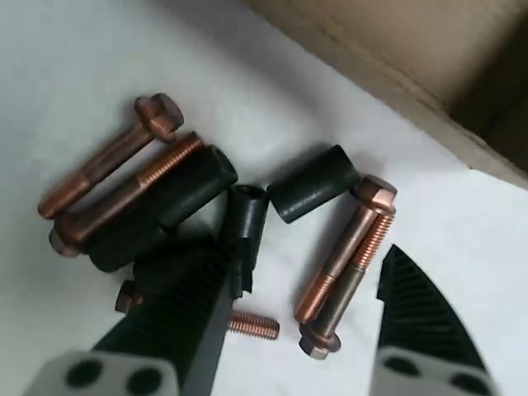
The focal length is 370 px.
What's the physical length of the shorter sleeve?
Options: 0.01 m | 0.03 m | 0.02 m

0.03 m

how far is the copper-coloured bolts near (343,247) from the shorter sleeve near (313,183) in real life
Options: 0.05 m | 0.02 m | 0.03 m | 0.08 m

0.03 m

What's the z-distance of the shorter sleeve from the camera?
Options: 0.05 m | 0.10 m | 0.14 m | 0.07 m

0.14 m

